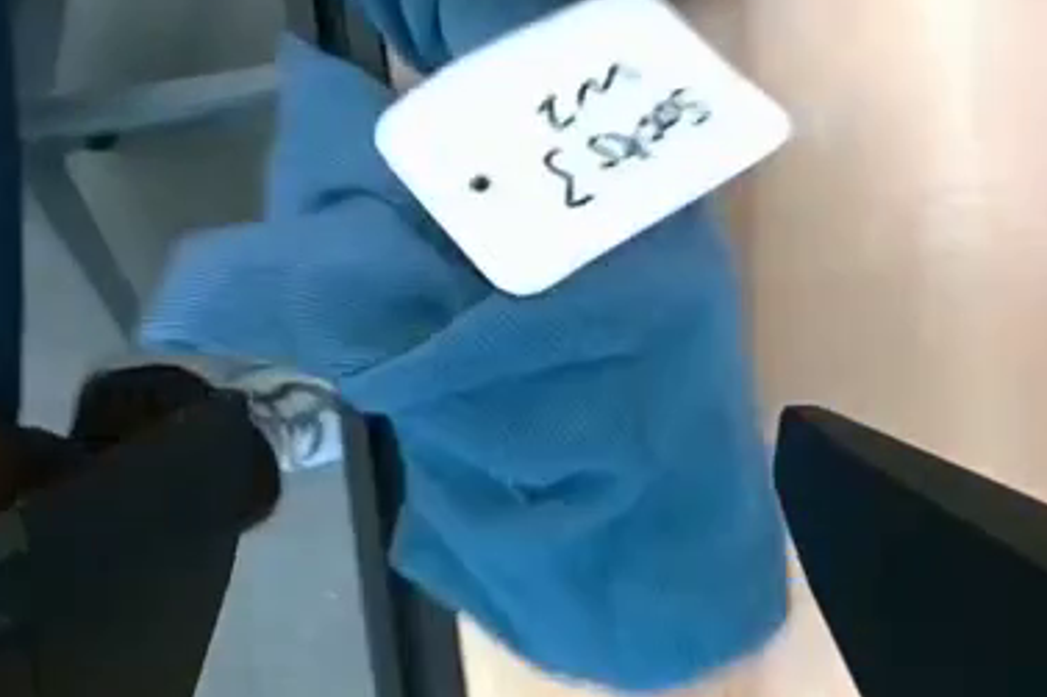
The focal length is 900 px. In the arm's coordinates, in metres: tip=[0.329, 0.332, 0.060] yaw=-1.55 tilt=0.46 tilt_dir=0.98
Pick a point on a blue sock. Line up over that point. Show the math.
Blue sock: at (570, 417)
Where the gripper would land: (540, 418)
Offset right in the picture ≈ 0.004 m
Offset up in the picture ≈ 0.001 m
Picture right, in the arm's axes = (cos(yaw), sin(yaw)) = (cos(-1.55), sin(-1.55)) = (0.021, -1.000)
Picture up, in the arm's axes = (-sin(yaw), cos(yaw)) = (1.000, 0.021)
Move = offset right × picture right + offset up × picture up = 0.004 × (0.021, -1.000) + 0.001 × (1.000, 0.021) = (0.001, -0.004) m
Target = tip + move = (0.329, 0.332) + (0.001, -0.004) = (0.330, 0.328) m
Distance to move = √(0.001² + (-0.004)²) = 0.004 m
Lined up already (within 0.02 m)? 0.004 < 0.02, so yes
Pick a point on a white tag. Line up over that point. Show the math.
White tag: at (584, 140)
Where the gripper would land: (540, 418)
Offset right in the picture ≈ 0.004 m
Offset up in the picture ≈ 0.037 m
Picture right, in the arm's axes = (cos(yaw), sin(yaw)) = (cos(-1.55), sin(-1.55)) = (0.021, -1.000)
Picture up, in the arm's axes = (-sin(yaw), cos(yaw)) = (1.000, 0.021)
Move = offset right × picture right + offset up × picture up = 0.004 × (0.021, -1.000) + 0.037 × (1.000, 0.021) = (0.037, -0.003) m
Target = tip + move = (0.329, 0.332) + (0.037, -0.003) = (0.366, 0.329) m
Distance to move = √(0.037² + (-0.003)²) = 0.037 m
Lined up already (within 0.02 m)? 0.037 ≥ 0.02, so no
